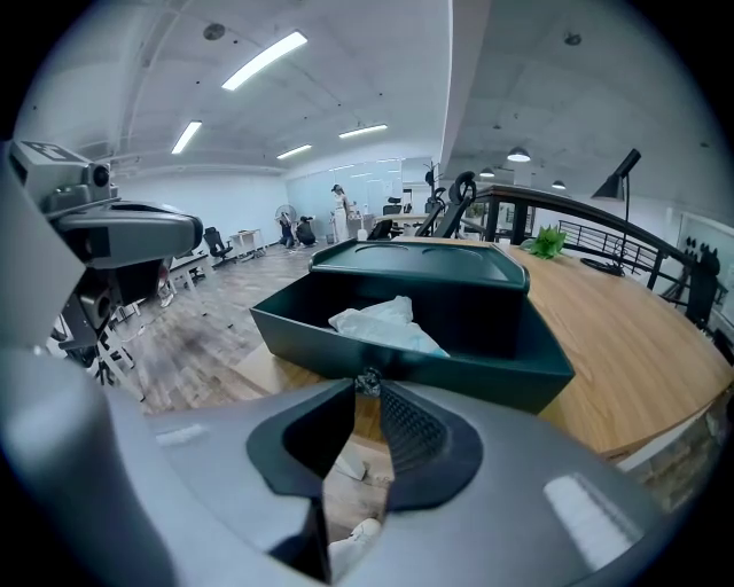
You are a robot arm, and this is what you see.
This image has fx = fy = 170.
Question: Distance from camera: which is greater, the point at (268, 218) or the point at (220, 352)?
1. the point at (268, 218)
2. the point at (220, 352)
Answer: 1

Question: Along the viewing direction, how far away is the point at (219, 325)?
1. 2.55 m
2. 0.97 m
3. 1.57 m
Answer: 3

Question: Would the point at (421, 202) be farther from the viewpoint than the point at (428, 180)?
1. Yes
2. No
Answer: 1

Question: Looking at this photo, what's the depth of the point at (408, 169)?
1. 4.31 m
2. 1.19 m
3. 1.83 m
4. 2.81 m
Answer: 1

